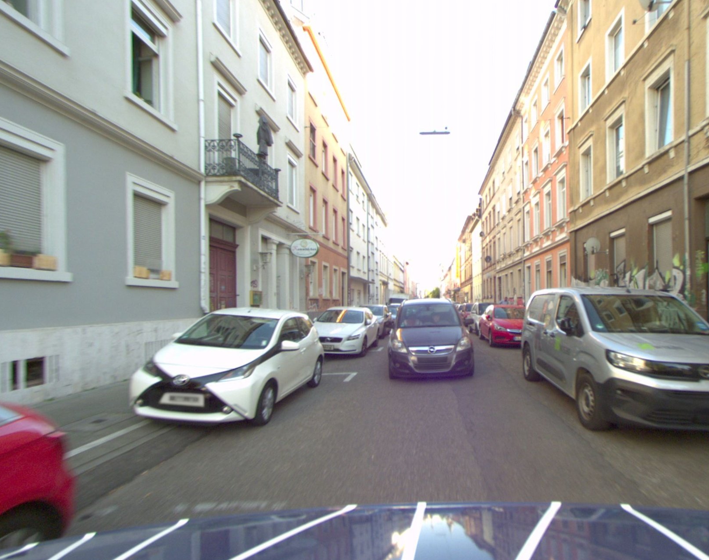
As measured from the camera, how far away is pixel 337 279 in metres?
24.8

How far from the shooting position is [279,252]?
1638 cm

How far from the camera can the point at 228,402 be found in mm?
4926

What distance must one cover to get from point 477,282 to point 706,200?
44.7 m

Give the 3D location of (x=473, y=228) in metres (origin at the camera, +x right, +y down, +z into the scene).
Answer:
(16.75, -7.17, 53.47)

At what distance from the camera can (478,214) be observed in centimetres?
5211

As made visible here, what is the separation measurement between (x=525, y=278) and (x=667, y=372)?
22.6 m

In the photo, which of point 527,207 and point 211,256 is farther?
point 527,207

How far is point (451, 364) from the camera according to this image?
743 cm

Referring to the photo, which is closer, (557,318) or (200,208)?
(557,318)

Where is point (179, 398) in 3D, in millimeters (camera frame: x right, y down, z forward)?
(-1932, 1371, 4883)

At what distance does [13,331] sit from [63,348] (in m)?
0.71

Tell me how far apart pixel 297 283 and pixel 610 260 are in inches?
482

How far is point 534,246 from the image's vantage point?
22.2 metres

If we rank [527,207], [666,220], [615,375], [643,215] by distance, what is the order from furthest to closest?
[527,207] → [643,215] → [666,220] → [615,375]

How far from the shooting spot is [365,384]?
826 centimetres

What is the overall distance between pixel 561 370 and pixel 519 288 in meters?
23.4

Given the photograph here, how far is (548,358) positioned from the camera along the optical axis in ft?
18.8

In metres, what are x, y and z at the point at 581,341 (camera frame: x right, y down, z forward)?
(2.95, 0.79, 4.67)

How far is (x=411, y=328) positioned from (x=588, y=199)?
10.5 meters

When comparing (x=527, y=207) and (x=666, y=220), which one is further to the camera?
(x=527, y=207)

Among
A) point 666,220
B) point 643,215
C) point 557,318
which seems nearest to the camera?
point 557,318

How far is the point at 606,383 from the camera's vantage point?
3.86m
